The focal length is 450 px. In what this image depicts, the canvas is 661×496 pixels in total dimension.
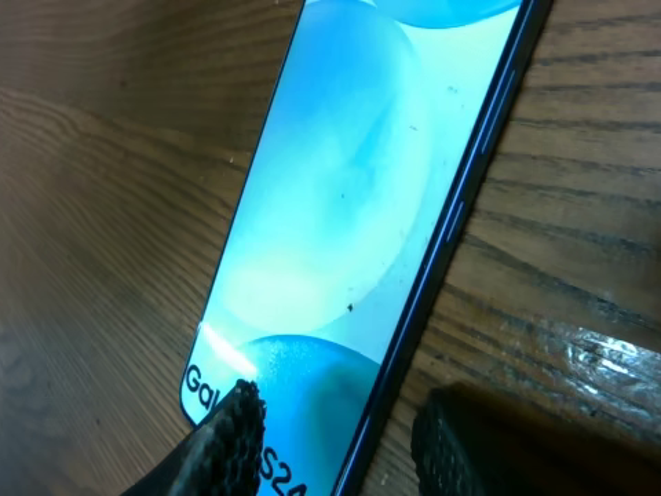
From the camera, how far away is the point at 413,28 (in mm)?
108

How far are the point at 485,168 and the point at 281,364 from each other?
7.5 centimetres

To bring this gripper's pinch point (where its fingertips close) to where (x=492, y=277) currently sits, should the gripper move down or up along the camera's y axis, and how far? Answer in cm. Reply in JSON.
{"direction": "up", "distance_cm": 2.8}

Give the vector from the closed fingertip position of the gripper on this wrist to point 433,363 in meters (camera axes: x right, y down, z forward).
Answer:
(0.020, -0.007, 0.009)

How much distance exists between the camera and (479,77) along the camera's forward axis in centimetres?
9.6

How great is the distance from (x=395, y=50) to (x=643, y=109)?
57 mm

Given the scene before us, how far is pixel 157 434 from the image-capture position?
0.178 meters

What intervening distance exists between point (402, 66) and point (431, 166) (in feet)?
0.091

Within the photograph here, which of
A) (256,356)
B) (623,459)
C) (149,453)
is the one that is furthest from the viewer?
(149,453)

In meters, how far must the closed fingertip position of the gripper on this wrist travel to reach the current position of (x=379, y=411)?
0.016

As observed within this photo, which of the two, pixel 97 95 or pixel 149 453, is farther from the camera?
pixel 97 95

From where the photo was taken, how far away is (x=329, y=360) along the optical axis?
0.115m

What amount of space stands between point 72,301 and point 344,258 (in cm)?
19.8

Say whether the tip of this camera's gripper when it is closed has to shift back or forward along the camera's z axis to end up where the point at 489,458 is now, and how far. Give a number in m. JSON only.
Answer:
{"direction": "back", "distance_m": 0.032}

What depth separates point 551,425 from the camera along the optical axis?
86mm

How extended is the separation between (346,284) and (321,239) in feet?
0.050

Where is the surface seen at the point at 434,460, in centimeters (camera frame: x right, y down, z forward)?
(2.0, 4.1, 8.4)

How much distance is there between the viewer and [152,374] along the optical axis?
0.185m

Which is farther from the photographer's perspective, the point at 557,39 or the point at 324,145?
the point at 324,145

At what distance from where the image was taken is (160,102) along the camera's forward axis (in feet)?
0.682

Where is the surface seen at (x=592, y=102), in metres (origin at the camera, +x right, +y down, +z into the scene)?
(0.053, -0.029, 0.087)

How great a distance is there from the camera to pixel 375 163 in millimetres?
112

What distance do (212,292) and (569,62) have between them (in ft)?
0.400

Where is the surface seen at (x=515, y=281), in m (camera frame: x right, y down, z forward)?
(0.040, 0.007, 0.094)

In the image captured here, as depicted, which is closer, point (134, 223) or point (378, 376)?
point (378, 376)

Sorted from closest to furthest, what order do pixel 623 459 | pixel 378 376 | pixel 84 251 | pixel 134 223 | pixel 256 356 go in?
pixel 623 459
pixel 378 376
pixel 256 356
pixel 134 223
pixel 84 251

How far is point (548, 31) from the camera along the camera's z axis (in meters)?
0.094
